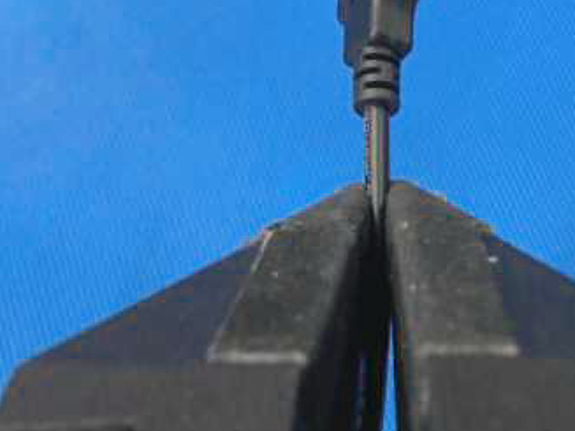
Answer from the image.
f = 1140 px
distant one of the spot at (248,262), the spot at (563,60) - The spot at (563,60).
the spot at (312,146) distance from viewpoint - 25.8 centimeters.
line length the spot at (452,357) to the spot at (248,262) - 3.9 centimeters.
the spot at (417,29) range from camera - 27.0 centimeters.
lens-to-spot at (452,357) distance - 8.1 centimeters.
